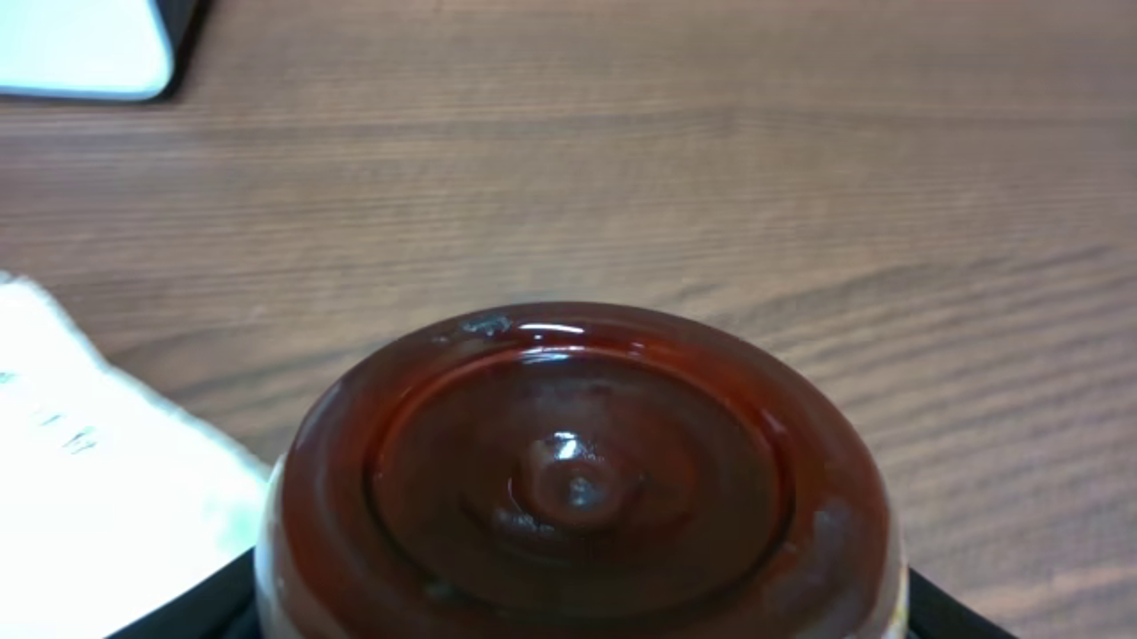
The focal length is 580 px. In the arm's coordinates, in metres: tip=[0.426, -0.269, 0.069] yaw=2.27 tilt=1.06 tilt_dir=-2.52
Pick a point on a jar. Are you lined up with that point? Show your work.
Jar: at (571, 473)
Where the gripper would land if lowered vertically: (565, 524)
Error right in the picture ≈ -0.002 m
Error up in the picture ≈ 0.004 m
Picture right, in the arm's axes = (cos(yaw), sin(yaw)) = (cos(2.27), sin(2.27)) = (-0.644, 0.765)
Picture up, in the arm's axes = (-sin(yaw), cos(yaw)) = (-0.765, -0.644)
Move = error right * picture right + error up * picture up = -0.002 * (-0.644, 0.765) + 0.004 * (-0.765, -0.644) = (-0.002, -0.004) m
New position = tip + move = (0.426, -0.269) + (-0.002, -0.004) = (0.424, -0.273) m
Distance to move = sqrt((-0.002)^2 + (-0.004)^2) = 0.004 m
Lined up (within 0.02 m)? 0.004 < 0.02, so yes
